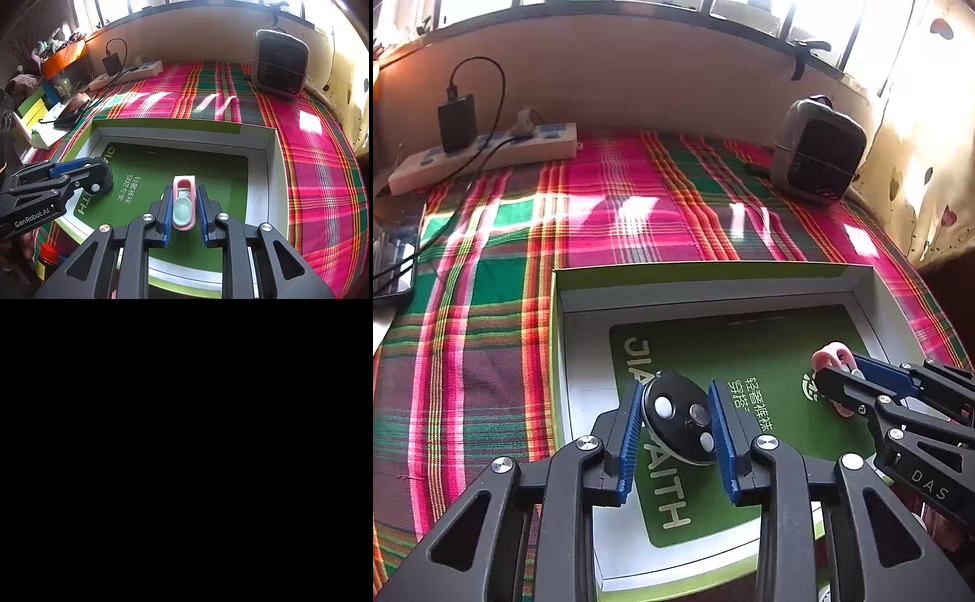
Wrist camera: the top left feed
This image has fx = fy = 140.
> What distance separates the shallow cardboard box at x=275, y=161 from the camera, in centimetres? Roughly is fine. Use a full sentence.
Measured from the camera, the shallow cardboard box at x=275, y=161 is 11 centimetres away.
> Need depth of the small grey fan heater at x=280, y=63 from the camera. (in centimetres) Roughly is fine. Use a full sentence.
The small grey fan heater at x=280, y=63 appears at a camera distance of 17 centimetres.
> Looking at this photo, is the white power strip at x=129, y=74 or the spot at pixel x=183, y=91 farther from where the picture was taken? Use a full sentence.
In terms of distance to the camera, between the white power strip at x=129, y=74 and the spot at pixel x=183, y=91 the larger belongs to the white power strip at x=129, y=74.
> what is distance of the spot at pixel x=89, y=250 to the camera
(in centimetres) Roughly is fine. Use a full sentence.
The spot at pixel x=89, y=250 has a depth from the camera of 5 centimetres.
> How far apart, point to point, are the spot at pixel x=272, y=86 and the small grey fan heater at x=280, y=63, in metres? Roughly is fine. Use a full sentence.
The distance of the spot at pixel x=272, y=86 from the small grey fan heater at x=280, y=63 is about 0.05 metres.
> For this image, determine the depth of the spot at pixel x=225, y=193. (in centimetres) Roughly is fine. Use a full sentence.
The distance from the camera to the spot at pixel x=225, y=193 is 13 centimetres.
